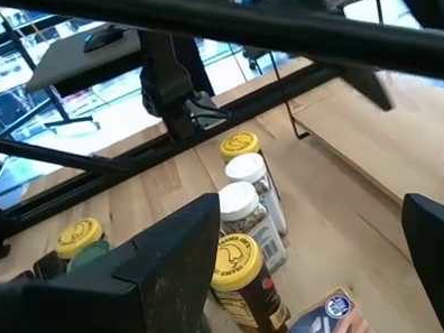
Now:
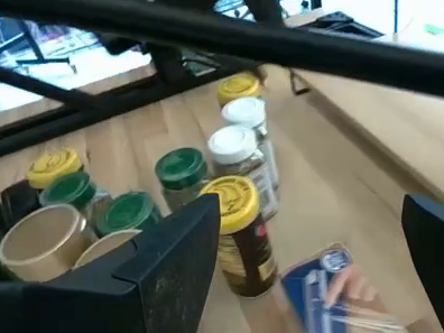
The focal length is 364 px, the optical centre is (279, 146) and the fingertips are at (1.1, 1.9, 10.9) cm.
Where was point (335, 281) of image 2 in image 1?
[339, 328]
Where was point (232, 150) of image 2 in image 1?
[236, 207]
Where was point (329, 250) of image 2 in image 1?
[331, 296]
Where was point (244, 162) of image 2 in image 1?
[248, 216]
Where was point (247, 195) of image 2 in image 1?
[249, 252]
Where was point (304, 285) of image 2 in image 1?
out of view
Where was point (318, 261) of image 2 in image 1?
[322, 308]
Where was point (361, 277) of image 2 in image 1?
[362, 321]
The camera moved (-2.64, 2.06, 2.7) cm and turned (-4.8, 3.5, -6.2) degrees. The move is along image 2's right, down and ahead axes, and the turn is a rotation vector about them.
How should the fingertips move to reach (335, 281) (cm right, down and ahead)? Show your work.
Same point in image 1: (339, 328)
Lens distortion: small
Corrected for the turn = (339, 328) rotated by (4.8, -3.5, 6.2) degrees = (297, 294)
Shift in x = 297 - 335 = -38 px
Pixels from centre = 297 - 279 = 18 px
Depth = (focal length * move right - pixels from centre * move ahead) / shift = (364 * (-2.64) - 18 * 2.7) / (-38) = (-960.96 - 48.6) / (-38) = -1009.56 / (-38) = 26.6 cm
Right of the camera = (x - centre x) * depth / focal length = (335 - 279) * 26.6 / 364 = 4.1 cm
Down from the camera = (y - centre y) * depth / focal length = (281 - 146) * 26.6 / 364 = 9.9 cm
Offset = (right, down, depth) - fingertips = (4.1, 9.9, 26.6) - (1.1, 1.9, 10.9) = (3.0, 8.0, 15.7) cm
Would closing now pinch that exact spot? no
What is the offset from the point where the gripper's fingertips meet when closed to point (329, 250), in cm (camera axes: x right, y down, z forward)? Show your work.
Same point in image 1: (331, 296)
Lens distortion: small
Corrected for the turn = (331, 296) rotated by (4.8, -3.5, 6.2) degrees = (293, 264)
Shift in x = 293 - 329 = -36 px
Pixels from centre = 293 - 279 = 14 px
Depth = (focal length * move right - pixels from centre * move ahead) / shift = (364 * (-2.64) - 14 * 2.7) / (-36) = (-960.96 - 37.8) / (-36) = -998.76 / (-36) = 27.7 cm
Right of the camera = (x - centre x) * depth / focal length = (329 - 279) * 27.7 / 364 = 3.8 cm
Down from the camera = (y - centre y) * depth / focal length = (250 - 146) * 27.7 / 364 = 7.9 cm
Offset = (right, down, depth) - fingertips = (3.8, 7.9, 27.7) - (1.1, 1.9, 10.9) = (2.7, 6.0, 16.8) cm
Would closing now pinch that exact spot? no
